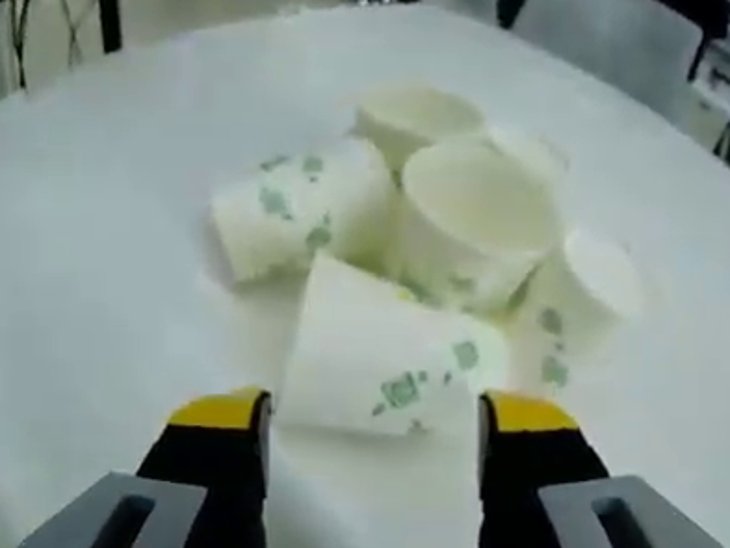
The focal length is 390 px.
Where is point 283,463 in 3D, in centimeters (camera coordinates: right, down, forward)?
(-3.4, 8.1, 15.1)

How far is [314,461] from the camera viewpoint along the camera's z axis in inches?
6.09

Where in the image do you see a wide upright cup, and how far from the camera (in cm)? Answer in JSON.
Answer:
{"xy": [470, 216], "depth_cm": 15.4}

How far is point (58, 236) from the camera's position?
0.20 metres

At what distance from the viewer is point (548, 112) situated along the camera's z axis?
1.533ft

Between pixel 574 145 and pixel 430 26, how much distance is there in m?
0.43

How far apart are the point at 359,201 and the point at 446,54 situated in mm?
491

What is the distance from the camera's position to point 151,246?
0.21 metres

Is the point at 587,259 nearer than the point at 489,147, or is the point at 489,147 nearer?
the point at 587,259

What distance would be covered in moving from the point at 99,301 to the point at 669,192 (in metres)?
0.60

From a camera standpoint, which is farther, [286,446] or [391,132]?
[391,132]

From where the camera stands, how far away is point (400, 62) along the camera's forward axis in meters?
0.47

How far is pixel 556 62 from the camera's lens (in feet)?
2.35

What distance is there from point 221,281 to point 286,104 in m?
0.21

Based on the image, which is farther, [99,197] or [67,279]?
[99,197]

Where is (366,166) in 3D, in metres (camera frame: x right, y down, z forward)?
(0.001, -0.051, 0.183)

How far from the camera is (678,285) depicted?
277mm

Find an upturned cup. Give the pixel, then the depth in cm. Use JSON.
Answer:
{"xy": [582, 290], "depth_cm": 13.5}

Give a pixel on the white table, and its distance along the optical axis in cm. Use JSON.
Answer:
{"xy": [34, 253], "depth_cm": 18.2}

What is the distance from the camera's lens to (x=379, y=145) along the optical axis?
0.19 m
